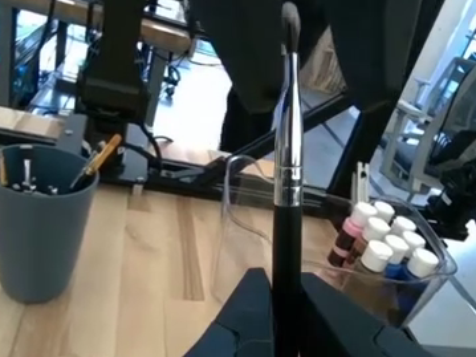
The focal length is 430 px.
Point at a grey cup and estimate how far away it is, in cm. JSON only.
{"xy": [36, 222], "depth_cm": 32.3}
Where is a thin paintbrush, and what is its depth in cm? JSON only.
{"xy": [289, 125], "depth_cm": 9.0}
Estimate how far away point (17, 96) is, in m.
1.96
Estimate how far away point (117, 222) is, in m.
0.52
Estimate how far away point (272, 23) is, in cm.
7.7
